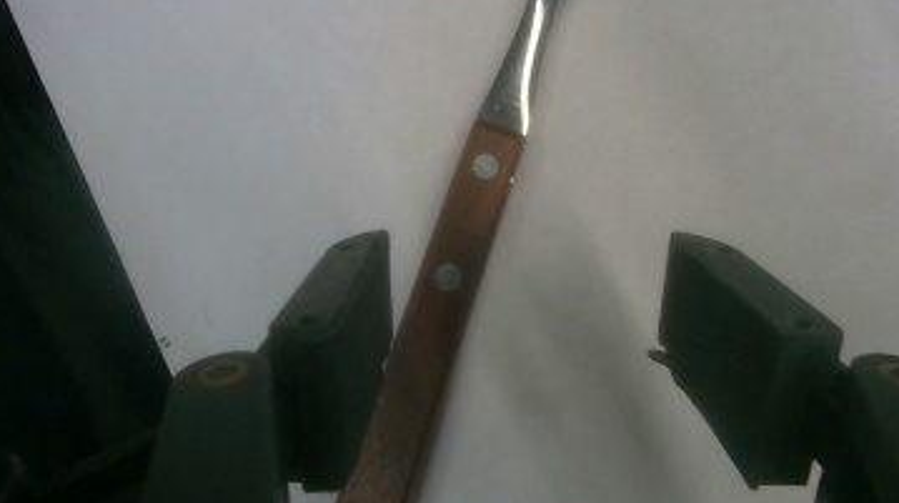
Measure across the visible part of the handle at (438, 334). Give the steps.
True size: about 1.5 cm
Opposite edges: (401, 321), (460, 342)
Size in the image = sqrt((460 - 401)^2 + (342 - 321)^2) = 63 px
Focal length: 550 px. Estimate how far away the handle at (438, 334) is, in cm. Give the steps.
Distance from the camera = focal length * true size / size in the image = 550 * 1.5 / 63 = 13.1 cm
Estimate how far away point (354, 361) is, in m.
0.075
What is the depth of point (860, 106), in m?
0.132
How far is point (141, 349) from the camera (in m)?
0.189
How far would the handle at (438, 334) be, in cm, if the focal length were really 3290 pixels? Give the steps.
Distance from the camera = focal length * true size / size in the image = 3290 * 1.5 / 63 = 78.3 cm
